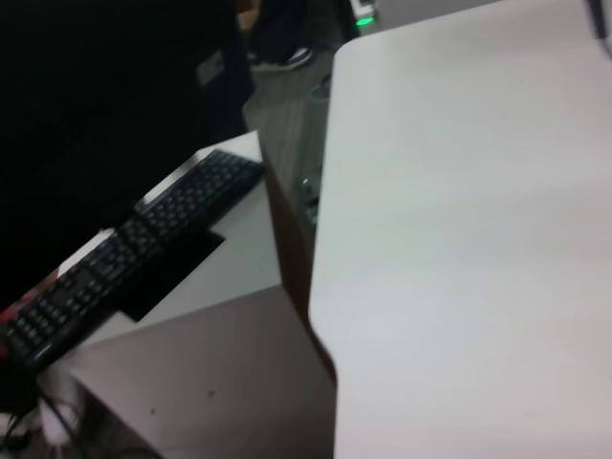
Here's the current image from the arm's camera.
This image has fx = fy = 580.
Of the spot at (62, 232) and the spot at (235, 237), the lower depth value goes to the spot at (62, 232).
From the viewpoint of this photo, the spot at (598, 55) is 50 centimetres away.
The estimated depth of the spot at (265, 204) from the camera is 83 centimetres.
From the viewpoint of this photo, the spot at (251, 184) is 86 centimetres away.
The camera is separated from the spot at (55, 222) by 68 centimetres.
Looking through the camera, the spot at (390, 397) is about 34 centimetres away.
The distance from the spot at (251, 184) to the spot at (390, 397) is 56 centimetres.
